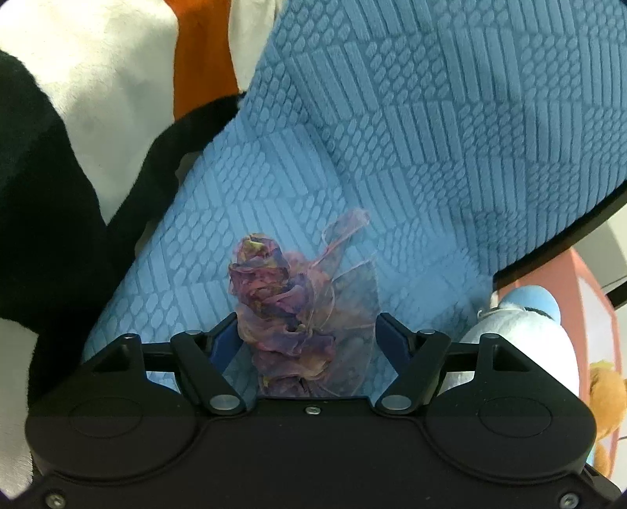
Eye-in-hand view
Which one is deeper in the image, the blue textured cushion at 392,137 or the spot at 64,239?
blue textured cushion at 392,137
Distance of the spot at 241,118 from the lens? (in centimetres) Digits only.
21.9
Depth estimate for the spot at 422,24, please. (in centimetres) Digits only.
13.0
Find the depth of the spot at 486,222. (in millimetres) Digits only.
250
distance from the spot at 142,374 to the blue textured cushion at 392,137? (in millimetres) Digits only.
214
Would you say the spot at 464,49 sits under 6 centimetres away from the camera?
nope
